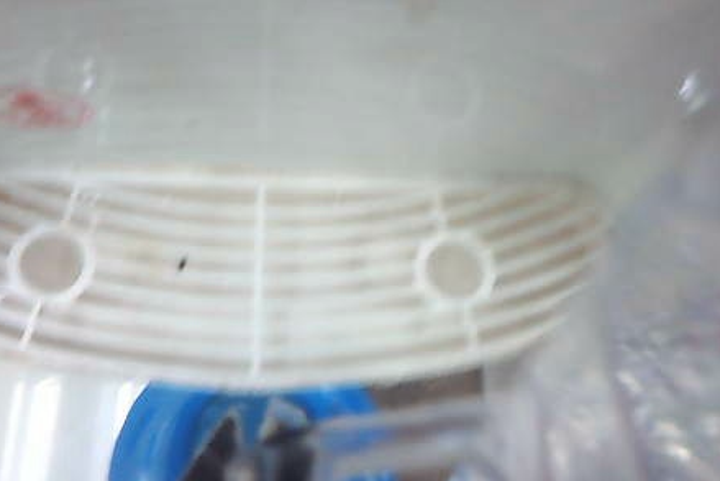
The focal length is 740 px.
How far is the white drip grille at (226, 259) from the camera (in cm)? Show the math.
Real size ≈ 6.1 cm
Edge pixels: (223, 384), (228, 176)
Size in the image = √((228 − 223)² + (384 − 176)²) = 208 px
Distance = focal length × real size ÷ size in the image = 740 × 6.1 ÷ 208 = 21.7 cm
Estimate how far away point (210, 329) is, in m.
0.217
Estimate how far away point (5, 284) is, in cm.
21.5
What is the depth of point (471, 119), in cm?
18.4
